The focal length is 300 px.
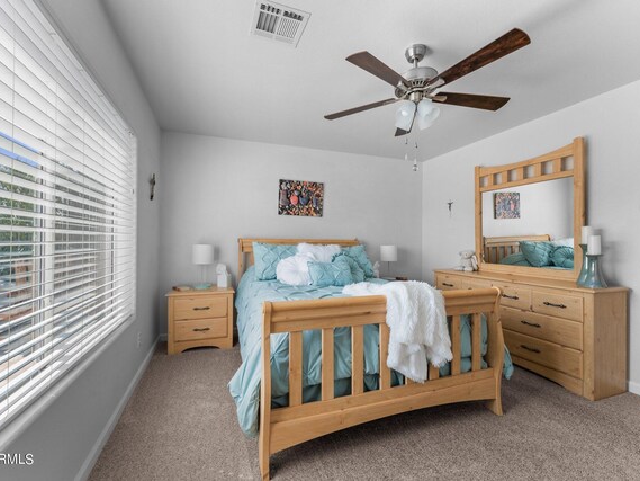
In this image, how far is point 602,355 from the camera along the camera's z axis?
227 centimetres

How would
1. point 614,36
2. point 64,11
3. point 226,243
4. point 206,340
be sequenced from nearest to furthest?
point 64,11, point 614,36, point 206,340, point 226,243

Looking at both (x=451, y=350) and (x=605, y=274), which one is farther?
(x=605, y=274)

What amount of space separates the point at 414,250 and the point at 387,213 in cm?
72

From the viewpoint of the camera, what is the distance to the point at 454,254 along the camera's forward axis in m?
3.98

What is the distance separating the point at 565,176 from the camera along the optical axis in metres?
2.71

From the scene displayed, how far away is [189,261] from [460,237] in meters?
3.37

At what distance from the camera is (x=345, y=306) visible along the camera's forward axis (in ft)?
5.24

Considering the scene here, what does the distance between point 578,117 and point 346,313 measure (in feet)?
9.15

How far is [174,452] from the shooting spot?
1586mm

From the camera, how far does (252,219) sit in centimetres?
371

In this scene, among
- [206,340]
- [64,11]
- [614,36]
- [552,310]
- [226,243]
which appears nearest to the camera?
[64,11]

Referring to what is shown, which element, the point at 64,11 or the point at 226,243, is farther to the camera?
the point at 226,243

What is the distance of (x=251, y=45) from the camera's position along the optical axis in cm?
188

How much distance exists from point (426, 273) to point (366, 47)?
3.36 m

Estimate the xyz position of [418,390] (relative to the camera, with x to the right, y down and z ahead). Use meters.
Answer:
(0.58, 0.88, 1.78)

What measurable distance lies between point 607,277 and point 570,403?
3.59ft

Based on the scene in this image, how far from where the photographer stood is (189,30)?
1751mm

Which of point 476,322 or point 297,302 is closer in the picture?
point 297,302

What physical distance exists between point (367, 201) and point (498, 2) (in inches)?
111

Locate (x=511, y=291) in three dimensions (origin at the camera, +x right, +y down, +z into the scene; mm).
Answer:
(1761, 467, 2816)

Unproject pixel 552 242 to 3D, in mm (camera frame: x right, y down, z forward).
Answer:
(2142, 21, 2822)

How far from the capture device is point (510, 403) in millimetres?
2141
